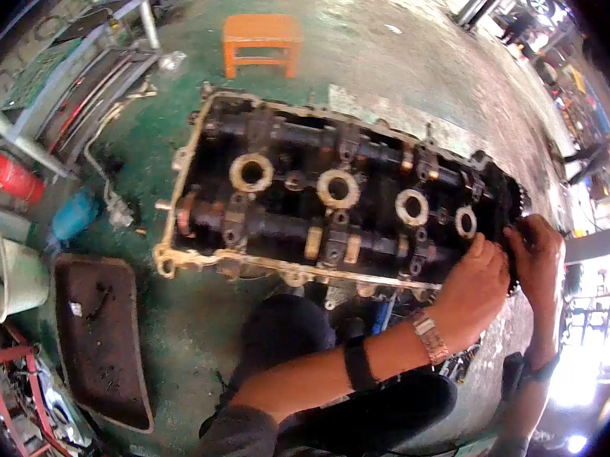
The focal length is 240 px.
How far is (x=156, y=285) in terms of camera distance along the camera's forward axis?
2.042 feet

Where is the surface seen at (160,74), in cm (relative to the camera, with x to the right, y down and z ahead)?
(-61.3, -67.4, 70.2)

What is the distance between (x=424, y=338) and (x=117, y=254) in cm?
84.3

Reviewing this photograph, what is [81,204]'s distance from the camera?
0.55 meters

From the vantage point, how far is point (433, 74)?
1.08 m

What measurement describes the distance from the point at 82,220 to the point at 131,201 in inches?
8.50

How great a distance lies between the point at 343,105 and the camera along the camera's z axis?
0.88 metres

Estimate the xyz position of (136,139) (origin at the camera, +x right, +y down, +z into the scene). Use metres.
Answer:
(-0.641, -0.349, 0.682)

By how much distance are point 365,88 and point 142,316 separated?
130.7 centimetres

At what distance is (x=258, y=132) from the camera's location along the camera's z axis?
210 mm

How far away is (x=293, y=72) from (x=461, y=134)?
936 mm

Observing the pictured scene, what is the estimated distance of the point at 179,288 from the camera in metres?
0.63

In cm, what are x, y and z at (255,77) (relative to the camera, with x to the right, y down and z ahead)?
(-19.7, -63.6, 81.9)

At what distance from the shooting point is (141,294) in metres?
0.62

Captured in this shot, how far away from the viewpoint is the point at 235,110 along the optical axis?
0.23m

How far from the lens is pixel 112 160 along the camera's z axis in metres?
0.62
